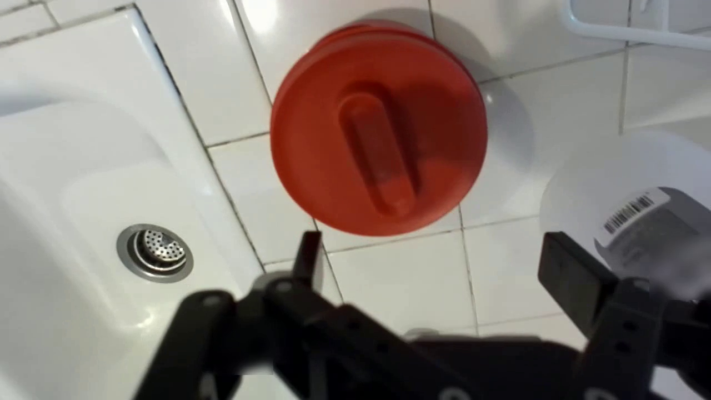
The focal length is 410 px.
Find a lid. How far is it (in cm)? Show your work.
Location: (355, 149)
Edge pixels: (301, 208), (454, 55)
Span in pixels = √((454 - 301)² + (208 - 55)²) = 216 px
True span ≈ 11.6 cm
Depth = focal length × true span / span in pixels = 410 × 11.6 / 216 = 22.0 cm
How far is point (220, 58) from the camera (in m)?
0.255
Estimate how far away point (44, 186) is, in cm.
54.6
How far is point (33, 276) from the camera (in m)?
0.575
